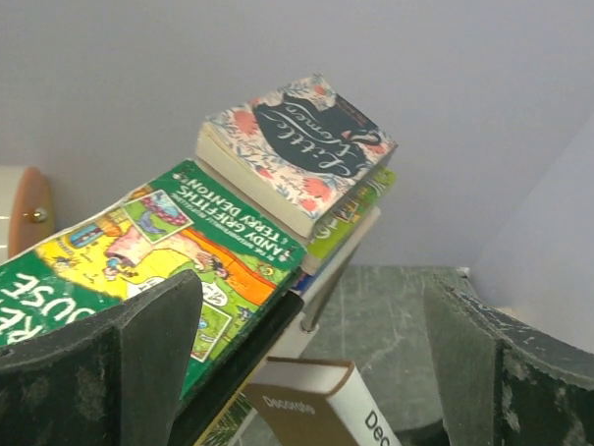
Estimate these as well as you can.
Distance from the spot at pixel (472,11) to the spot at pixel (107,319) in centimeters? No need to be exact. approximately 69 cm
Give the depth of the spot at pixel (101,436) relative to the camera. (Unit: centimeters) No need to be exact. approximately 9 cm
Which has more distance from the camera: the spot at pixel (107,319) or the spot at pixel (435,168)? the spot at pixel (435,168)
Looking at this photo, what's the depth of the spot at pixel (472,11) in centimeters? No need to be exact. approximately 62 cm
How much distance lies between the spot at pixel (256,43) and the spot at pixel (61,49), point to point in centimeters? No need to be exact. approximately 25 cm
